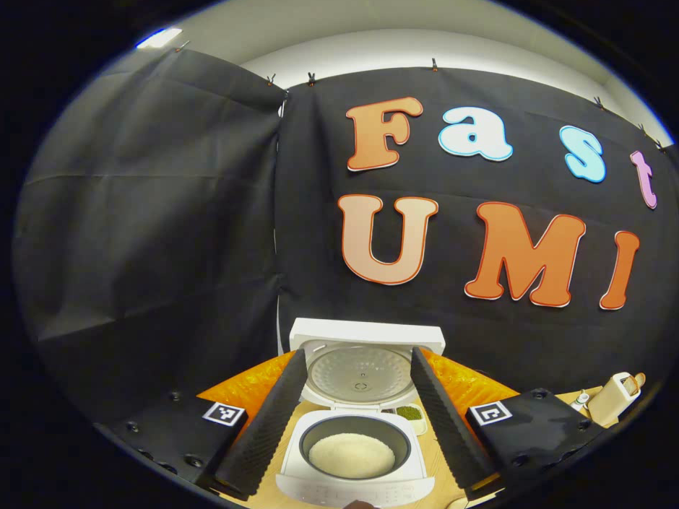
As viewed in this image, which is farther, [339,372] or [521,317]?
[521,317]

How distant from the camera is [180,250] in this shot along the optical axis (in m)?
0.54

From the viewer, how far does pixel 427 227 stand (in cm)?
63.4

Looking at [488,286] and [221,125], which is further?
[221,125]

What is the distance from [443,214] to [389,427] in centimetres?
62.5

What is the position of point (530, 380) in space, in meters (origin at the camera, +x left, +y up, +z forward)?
(-0.606, -0.462, 0.439)

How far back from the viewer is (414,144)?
64.7 centimetres

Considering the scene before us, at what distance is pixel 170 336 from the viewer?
49.9 centimetres

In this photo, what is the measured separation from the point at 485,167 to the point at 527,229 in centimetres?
23.4

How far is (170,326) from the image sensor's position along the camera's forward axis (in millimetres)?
501

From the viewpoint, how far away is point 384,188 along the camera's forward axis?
709 mm

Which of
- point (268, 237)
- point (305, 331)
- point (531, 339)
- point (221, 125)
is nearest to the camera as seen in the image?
point (305, 331)

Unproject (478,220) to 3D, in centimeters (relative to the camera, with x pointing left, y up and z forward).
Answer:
(-38.1, 10.9, 54.8)

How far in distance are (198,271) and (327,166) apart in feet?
2.09

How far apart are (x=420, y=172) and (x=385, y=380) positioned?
0.64 metres

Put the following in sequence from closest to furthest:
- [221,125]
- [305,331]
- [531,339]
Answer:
[305,331] → [531,339] → [221,125]

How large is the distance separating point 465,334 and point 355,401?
0.42 m

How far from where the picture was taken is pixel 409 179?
2.169 ft

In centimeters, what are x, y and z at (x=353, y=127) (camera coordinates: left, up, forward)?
(-4.5, 56.1, 77.1)

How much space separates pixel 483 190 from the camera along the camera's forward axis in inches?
21.16

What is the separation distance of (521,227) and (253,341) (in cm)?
102.7

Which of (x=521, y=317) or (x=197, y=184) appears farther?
(x=197, y=184)

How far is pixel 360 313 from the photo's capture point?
793 millimetres
